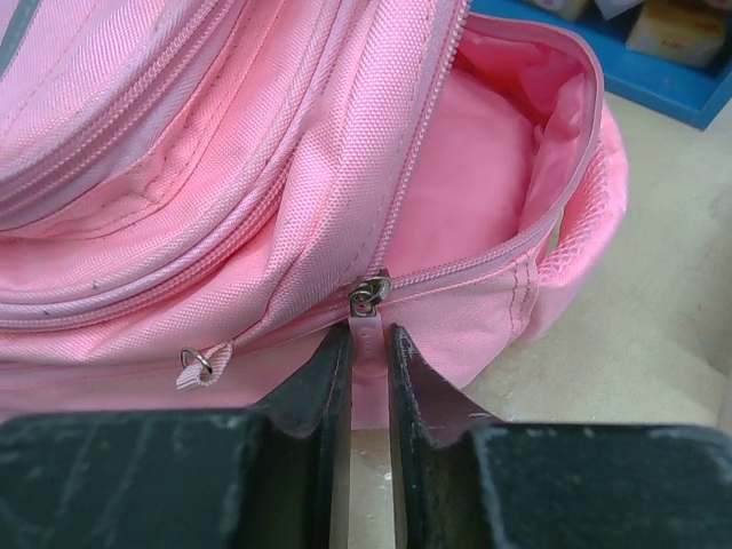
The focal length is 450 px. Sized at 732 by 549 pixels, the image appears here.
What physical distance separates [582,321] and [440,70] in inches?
8.17

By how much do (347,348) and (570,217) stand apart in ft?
0.346

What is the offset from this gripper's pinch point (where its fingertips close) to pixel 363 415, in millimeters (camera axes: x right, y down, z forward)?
(-3, 32, 18)

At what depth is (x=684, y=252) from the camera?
0.296 metres

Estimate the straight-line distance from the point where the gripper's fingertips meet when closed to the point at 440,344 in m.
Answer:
0.025

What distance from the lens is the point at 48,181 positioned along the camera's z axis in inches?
4.15

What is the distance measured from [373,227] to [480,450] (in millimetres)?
82

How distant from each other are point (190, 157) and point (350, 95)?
0.151ft

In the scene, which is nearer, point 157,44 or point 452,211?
point 157,44

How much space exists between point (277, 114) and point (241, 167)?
15 millimetres

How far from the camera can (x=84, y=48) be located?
105 millimetres

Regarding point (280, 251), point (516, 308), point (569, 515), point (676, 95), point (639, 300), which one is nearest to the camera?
point (569, 515)

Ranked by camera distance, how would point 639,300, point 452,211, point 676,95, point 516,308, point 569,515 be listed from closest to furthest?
point 569,515
point 516,308
point 452,211
point 639,300
point 676,95

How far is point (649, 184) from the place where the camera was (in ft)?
1.074

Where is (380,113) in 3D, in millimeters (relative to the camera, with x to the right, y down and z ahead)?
(1, -37, 98)

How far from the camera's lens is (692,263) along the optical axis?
0.956ft

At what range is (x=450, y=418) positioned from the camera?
0.075 metres

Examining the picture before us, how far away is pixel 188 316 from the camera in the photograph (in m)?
0.109

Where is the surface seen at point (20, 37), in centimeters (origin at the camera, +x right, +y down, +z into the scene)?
(-9.2, -6.4, 11.6)

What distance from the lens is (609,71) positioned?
14.92 inches

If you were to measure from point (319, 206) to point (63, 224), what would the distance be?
7.0 centimetres

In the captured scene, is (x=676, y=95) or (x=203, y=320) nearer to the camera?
(x=203, y=320)

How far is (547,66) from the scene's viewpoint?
0.737 feet

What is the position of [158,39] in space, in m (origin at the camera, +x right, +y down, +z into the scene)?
(-0.050, -0.056, 0.102)

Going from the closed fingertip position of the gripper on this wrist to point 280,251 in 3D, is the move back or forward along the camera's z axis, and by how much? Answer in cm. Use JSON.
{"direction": "back", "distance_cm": 4.8}

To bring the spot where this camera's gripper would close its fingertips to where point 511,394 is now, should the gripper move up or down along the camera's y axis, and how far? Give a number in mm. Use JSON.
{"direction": "down", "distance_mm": 43}

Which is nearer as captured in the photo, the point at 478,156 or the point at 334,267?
the point at 334,267
